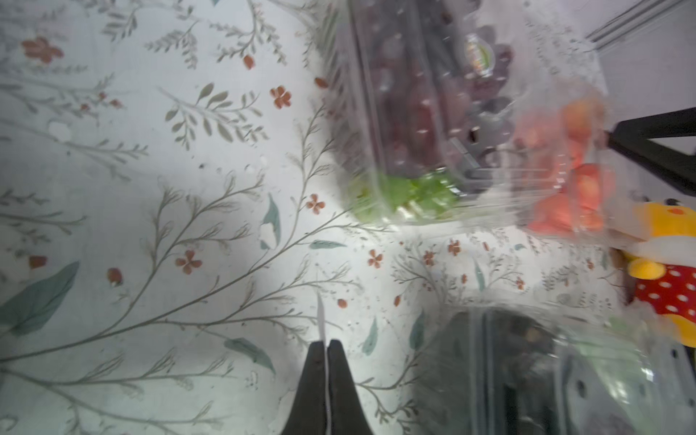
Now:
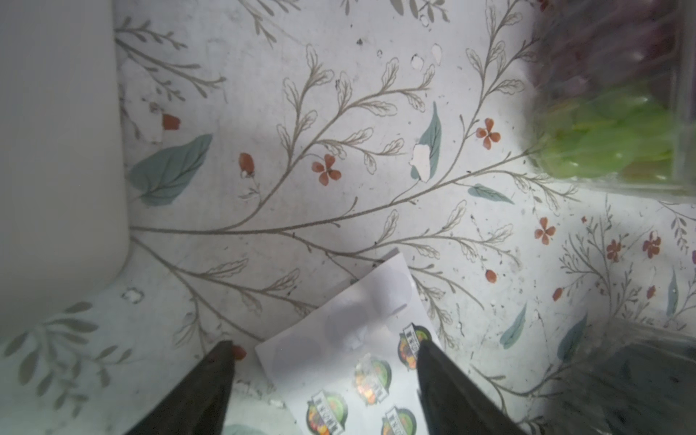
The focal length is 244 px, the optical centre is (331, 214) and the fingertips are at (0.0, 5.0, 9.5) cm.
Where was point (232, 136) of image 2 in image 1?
[99, 258]
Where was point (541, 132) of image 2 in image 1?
[350, 195]
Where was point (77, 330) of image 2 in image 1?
out of view
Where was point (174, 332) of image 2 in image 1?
out of view
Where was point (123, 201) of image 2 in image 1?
out of view
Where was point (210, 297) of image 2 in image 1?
[90, 398]
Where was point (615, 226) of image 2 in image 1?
[425, 241]
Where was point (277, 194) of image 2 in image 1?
[146, 292]
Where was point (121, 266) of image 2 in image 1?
out of view
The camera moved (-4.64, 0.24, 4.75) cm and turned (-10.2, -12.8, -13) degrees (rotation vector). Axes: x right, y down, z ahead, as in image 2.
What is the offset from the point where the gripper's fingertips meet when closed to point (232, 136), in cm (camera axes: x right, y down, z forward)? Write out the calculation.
In image 1: (99, 258)
Lens distortion: small
With the camera's turn undone = (99, 258) rotated by (10.2, 12.8, 13) degrees = (187, 172)
Disparity in x = 187 − 232 = -45 px
Pixels from centre = 187 − 331 = -144 px
Depth = (focal length × move right − pixels from centre × move ahead) / disparity = (244 × (-4.64) − (-144) × 4.75) / (-45) = (-1132.16 − (-684)) / (-45) = -448.16 / (-45) = 10.0 cm
Right of the camera ≈ -4.0 cm
Down from the camera ≈ -3.0 cm
Offset = (right, down, depth) − fingertips = (-4.0, -3.0, 10.0) − (0.0, 5.0, 9.5) = (-4.0, -8.0, 0.5) cm
Would the fingertips close on that exact spot? no
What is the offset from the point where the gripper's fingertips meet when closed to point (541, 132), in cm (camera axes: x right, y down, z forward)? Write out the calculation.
In image 1: (350, 195)
Lens distortion: small
With the camera's turn undone = (350, 195) rotated by (10.2, 12.8, 13) degrees = (417, 160)
Disparity in x = 417 − 541 = -124 px
Pixels from centre = 417 − 331 = 86 px
Depth = (focal length × move right − pixels from centre × move ahead) / disparity = (244 × (-4.64) − 86 × 4.75) / (-124) = (-1132.16 − 408.5) / (-124) = -1540.66 / (-124) = 12.4 cm
Right of the camera ≈ 10.8 cm
Down from the camera ≈ -4.0 cm
Offset = (right, down, depth) − fingertips = (10.8, -4.0, 12.4) − (0.0, 5.0, 9.5) = (10.8, -9.0, 2.9) cm
Would the fingertips close on that exact spot? no
